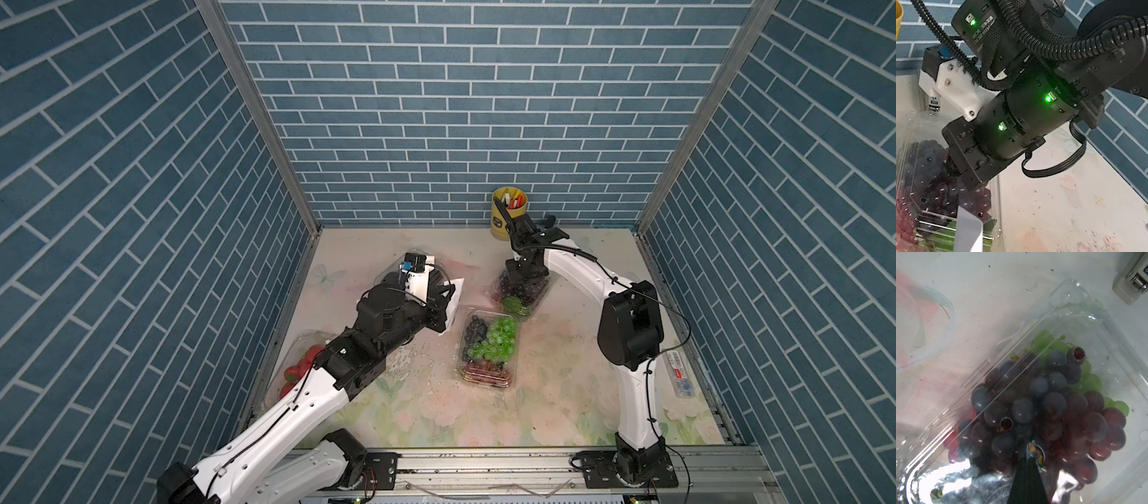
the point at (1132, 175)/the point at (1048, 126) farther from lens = the point at (1132, 175)
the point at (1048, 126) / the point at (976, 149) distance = 78 millimetres
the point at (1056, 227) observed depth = 565 millimetres
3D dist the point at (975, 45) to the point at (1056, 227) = 392 millimetres
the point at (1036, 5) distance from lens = 243 millimetres
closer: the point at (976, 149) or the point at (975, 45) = the point at (975, 45)
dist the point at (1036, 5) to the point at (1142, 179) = 642 millimetres
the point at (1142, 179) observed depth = 801 millimetres
